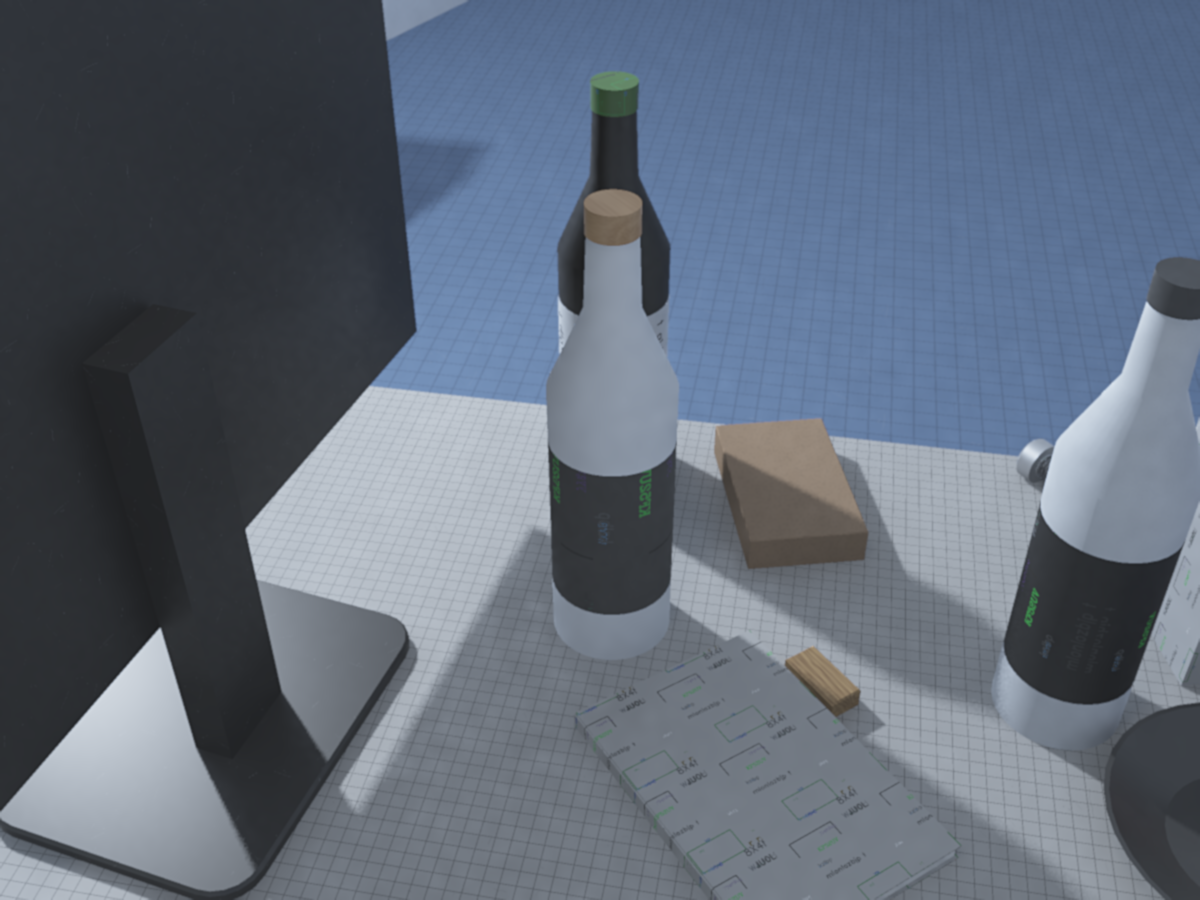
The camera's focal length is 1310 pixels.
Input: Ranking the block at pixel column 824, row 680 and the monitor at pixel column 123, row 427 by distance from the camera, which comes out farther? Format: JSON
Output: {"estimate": "block"}
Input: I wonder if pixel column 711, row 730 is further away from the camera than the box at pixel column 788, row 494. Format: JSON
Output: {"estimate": false}
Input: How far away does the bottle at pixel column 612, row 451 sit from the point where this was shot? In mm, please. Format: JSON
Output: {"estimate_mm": 729}
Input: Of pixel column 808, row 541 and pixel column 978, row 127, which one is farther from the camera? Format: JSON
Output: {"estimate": "pixel column 978, row 127"}
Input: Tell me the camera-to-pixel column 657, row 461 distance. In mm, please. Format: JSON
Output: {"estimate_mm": 745}
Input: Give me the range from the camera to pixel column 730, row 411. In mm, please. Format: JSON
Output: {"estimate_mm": 2337}
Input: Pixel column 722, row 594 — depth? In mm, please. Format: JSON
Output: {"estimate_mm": 878}
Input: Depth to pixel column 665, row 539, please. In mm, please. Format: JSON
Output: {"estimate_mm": 793}
